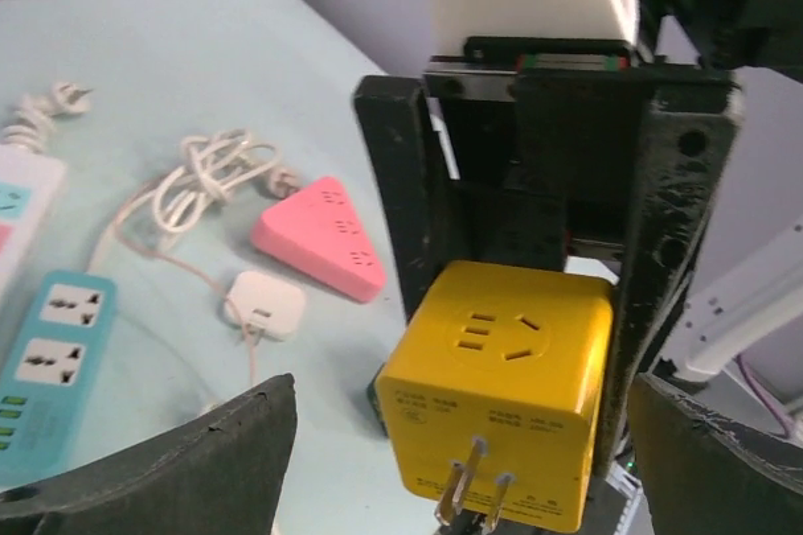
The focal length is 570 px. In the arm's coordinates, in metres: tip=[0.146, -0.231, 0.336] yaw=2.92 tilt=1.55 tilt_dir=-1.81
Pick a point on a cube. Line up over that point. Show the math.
Cube: at (503, 387)
Where the gripper would land: (457, 389)
Offset right in the picture ≈ 0.009 m
Offset up in the picture ≈ -0.001 m
Picture right, in the arm's axes = (cos(yaw), sin(yaw)) = (cos(2.92), sin(2.92)) = (-0.976, 0.220)
Picture up, in the arm's axes = (-sin(yaw), cos(yaw)) = (-0.220, -0.976)
Move = offset right × picture right + offset up × picture up = 0.009 × (-0.976, 0.220) + (-0.001) × (-0.220, -0.976) = (-0.009, 0.003) m
Goal = tip + move = (0.146, -0.231) + (-0.009, 0.003) = (0.137, -0.228) m
Distance to move = √((-0.009)² + 0.003²) = 0.009 m
Lined up already (within 0.02 m)? 0.009 < 0.02, so yes
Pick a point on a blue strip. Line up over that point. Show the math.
Blue strip: at (40, 374)
Where the gripper would land: (457, 389)
Offset right in the picture ≈ -0.172 m
Offset up in the picture ≈ 0.131 m
Picture right, in the arm's axes = (cos(yaw), sin(yaw)) = (cos(2.92), sin(2.92)) = (-0.976, 0.220)
Picture up, in the arm's axes = (-sin(yaw), cos(yaw)) = (-0.220, -0.976)
Move = offset right × picture right + offset up × picture up = -0.172 × (-0.976, 0.220) + 0.131 × (-0.220, -0.976) = (0.139, -0.166) m
Goal = tip + move = (0.146, -0.231) + (0.139, -0.166) = (0.285, -0.397) m
Distance to move = √(0.139² + (-0.166)²) = 0.217 m
Lined up already (within 0.02 m)? 0.217 ≥ 0.02, so no
